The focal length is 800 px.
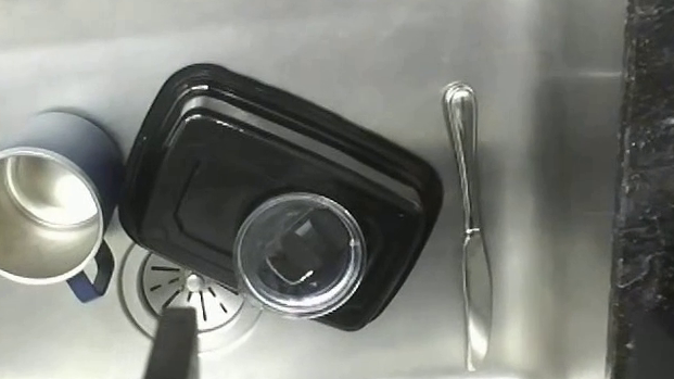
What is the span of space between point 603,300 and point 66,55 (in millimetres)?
383

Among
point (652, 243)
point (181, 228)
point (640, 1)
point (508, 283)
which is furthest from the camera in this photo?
point (508, 283)

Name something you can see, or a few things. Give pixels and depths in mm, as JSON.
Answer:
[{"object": "drain", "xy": [164, 281], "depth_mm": 601}, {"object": "knife", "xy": [468, 194], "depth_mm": 589}, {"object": "black container", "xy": [274, 171], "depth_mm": 525}, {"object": "blue cup", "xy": [43, 198], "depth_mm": 566}]

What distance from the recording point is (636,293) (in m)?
0.48

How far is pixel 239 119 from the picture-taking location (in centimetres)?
51.7

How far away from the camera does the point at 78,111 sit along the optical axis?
0.55m

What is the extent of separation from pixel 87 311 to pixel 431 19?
33.6cm

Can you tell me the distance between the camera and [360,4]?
54.1cm

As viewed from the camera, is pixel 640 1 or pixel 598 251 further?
pixel 598 251

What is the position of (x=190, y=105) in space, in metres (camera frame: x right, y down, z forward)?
(-0.096, -0.055, 0.520)

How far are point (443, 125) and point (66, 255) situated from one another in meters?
0.28

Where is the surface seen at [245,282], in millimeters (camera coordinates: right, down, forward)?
(-61, 63, 528)

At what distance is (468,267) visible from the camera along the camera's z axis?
24.00 inches

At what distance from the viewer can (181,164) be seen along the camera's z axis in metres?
0.53

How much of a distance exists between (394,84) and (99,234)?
0.738 ft

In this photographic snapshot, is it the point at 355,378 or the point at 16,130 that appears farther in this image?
the point at 355,378

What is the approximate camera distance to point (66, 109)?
55.1 cm

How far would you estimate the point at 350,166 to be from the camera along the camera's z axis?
52.6cm
